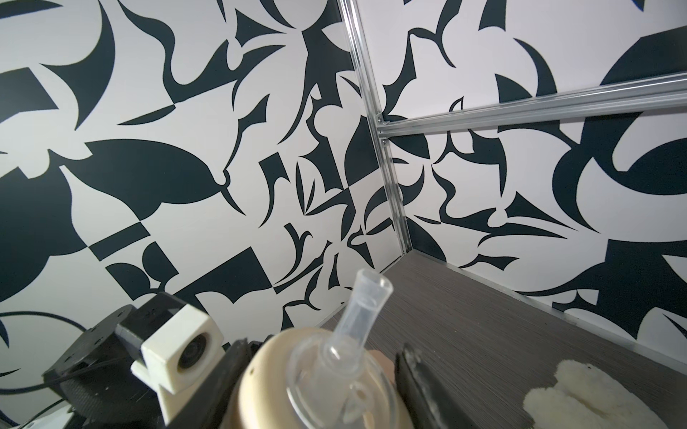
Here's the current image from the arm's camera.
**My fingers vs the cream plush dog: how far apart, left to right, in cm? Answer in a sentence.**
The left/right gap between the gripper fingers and the cream plush dog measures 32.3 centimeters right.

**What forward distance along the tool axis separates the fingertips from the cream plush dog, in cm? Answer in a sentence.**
The approach-axis offset between the TCP and the cream plush dog is 11.4 centimeters.

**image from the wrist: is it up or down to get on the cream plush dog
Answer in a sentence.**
To face the cream plush dog head-on, the arm should shift in its camera frame down.

